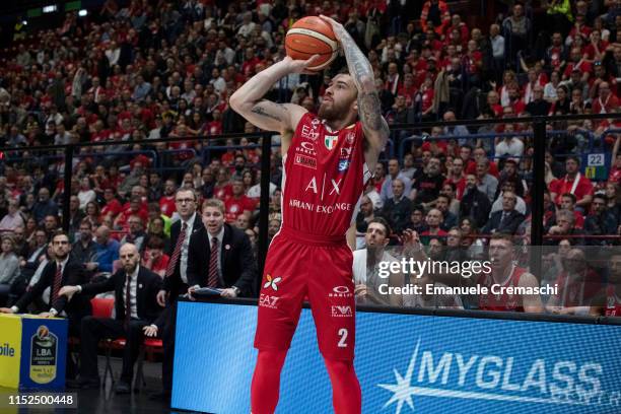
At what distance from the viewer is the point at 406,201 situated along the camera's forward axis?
60.6 feet

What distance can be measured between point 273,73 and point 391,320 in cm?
380

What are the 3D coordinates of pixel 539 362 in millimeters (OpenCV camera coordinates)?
(1472, 1002, 12148)

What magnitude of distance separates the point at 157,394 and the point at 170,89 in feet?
67.3

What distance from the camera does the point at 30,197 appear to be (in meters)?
24.3

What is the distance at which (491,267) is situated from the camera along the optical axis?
12.7m

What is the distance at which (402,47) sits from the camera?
102 ft

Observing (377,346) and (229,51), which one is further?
(229,51)

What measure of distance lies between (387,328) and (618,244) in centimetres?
213

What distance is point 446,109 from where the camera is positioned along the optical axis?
27.4 meters

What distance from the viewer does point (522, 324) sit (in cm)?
1241

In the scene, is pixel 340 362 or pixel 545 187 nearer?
pixel 340 362

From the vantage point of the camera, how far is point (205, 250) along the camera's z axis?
55.3 ft

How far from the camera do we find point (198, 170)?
897 inches

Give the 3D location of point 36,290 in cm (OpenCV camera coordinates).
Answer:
(-288, 88, 1983)

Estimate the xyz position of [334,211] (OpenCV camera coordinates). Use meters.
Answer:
(0.12, 0.02, 9.86)

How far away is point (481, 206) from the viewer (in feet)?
57.7

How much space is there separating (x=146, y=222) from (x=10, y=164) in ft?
6.42

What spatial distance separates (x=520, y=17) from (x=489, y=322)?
17194 millimetres

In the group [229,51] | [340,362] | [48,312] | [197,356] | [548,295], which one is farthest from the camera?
[229,51]

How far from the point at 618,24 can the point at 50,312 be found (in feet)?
35.4

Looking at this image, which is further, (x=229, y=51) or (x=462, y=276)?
(x=229, y=51)

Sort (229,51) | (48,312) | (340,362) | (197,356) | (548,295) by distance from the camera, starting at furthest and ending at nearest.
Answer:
(229,51) > (48,312) > (197,356) > (548,295) > (340,362)
